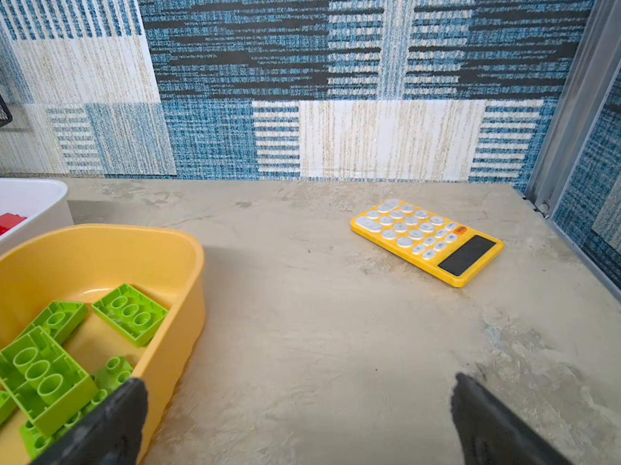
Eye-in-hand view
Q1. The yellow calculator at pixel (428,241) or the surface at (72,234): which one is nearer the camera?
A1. The surface at (72,234)

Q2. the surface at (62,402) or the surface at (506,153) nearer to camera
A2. The surface at (62,402)

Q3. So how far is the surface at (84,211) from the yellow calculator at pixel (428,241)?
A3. 437 millimetres

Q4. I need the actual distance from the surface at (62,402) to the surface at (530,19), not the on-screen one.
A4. 563 millimetres

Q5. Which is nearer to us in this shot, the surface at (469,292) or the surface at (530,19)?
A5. The surface at (469,292)

